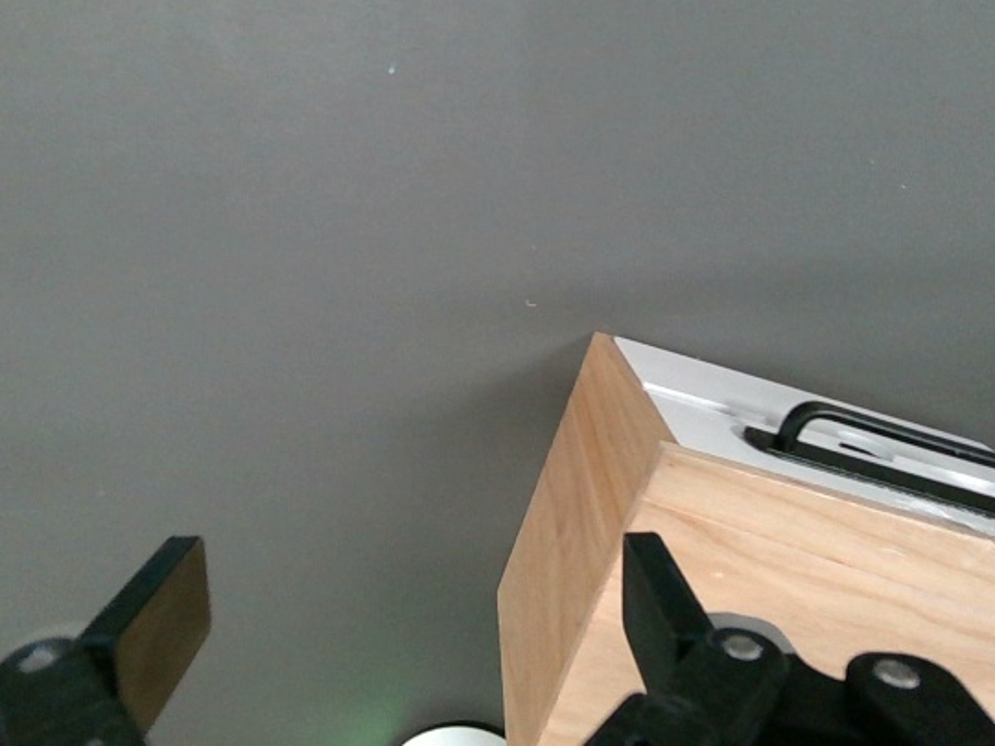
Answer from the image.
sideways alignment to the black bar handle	right: 0.28 m
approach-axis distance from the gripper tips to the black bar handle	0.25 m
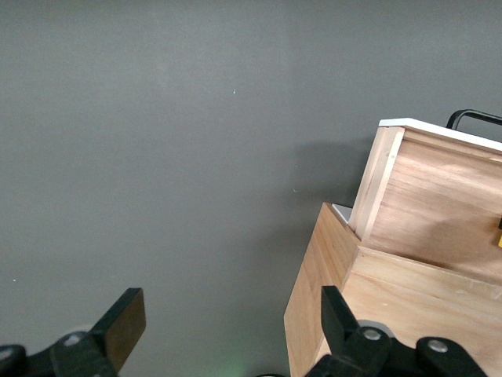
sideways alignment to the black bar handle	right: 0.29 m
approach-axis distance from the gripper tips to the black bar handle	0.23 m
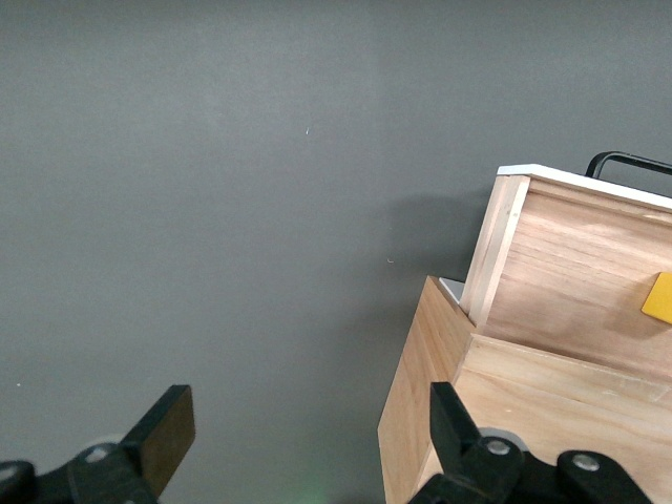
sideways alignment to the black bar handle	right: 0.28 m
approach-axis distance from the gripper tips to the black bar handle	0.24 m
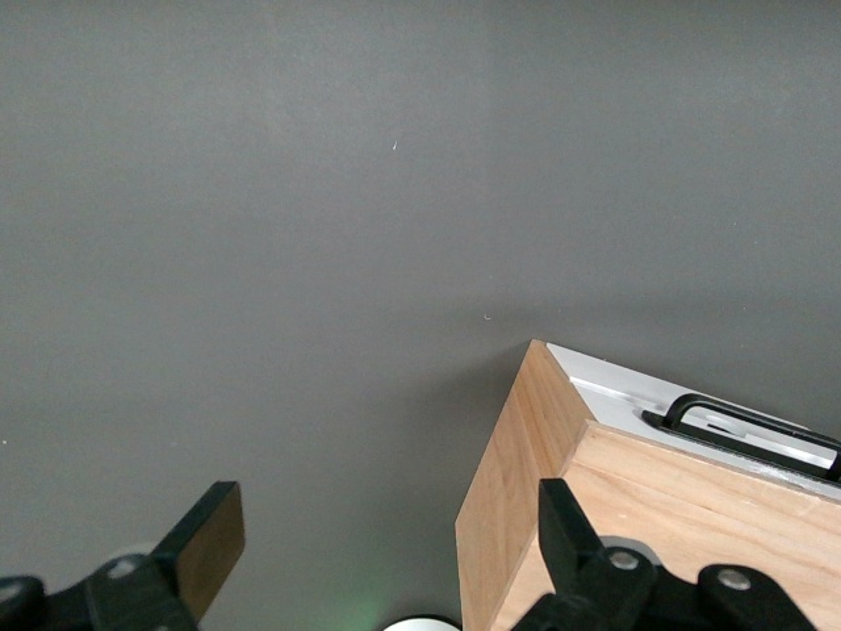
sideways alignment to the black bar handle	right: 0.21 m
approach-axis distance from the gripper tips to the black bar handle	0.25 m
